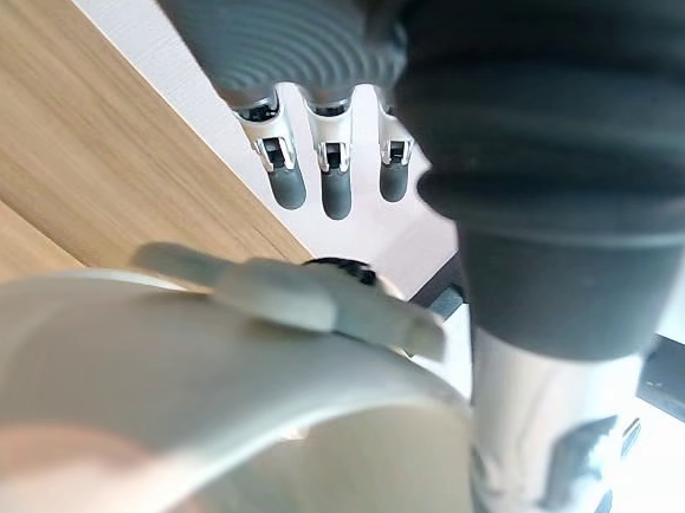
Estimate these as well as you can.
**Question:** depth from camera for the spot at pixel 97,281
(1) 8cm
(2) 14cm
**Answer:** 2

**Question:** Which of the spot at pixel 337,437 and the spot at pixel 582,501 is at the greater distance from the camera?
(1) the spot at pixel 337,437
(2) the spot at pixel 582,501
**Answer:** 1

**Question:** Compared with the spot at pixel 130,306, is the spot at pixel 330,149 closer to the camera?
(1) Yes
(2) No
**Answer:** 2

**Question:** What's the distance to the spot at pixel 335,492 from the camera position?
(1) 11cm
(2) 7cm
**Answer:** 1

